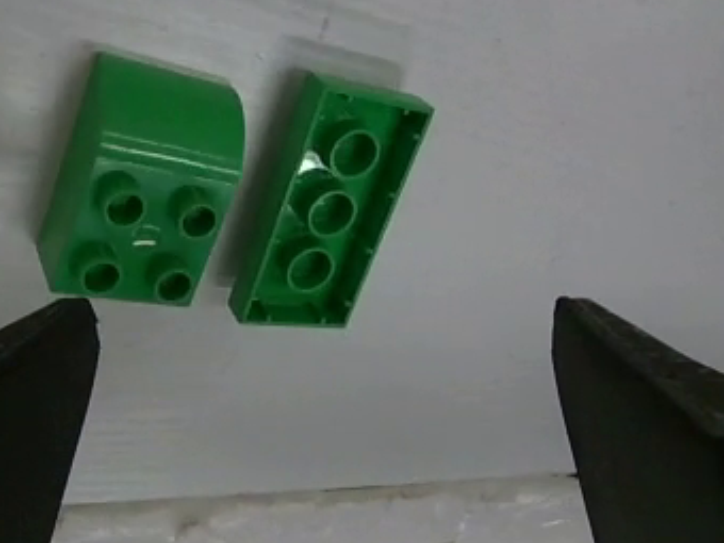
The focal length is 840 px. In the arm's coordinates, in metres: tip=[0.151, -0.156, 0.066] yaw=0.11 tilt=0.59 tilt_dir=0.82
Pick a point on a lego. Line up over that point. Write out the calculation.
Lego: at (147, 179)
Where the gripper would land: (239, 217)
Offset right in the image ~ -0.019 m
Offset up in the image ~ 0.014 m
Image right, in the arm's axes = (cos(yaw), sin(yaw)) = (cos(0.11), sin(0.11)) = (0.994, 0.110)
Image up, in the arm's axes = (-sin(yaw), cos(yaw)) = (-0.110, 0.994)
Move = offset right * image right + offset up * image up = -0.019 * (0.994, 0.110) + 0.014 * (-0.110, 0.994) = (-0.020, 0.012) m
Target = tip + move = (0.151, -0.156) + (-0.020, 0.012) = (0.131, -0.144) m
Distance to move = sqrt((-0.020)**2 + 0.012**2) = 0.023 m
Lined up before the move (within 0.02 m)? 0.023 >= 0.02, so no
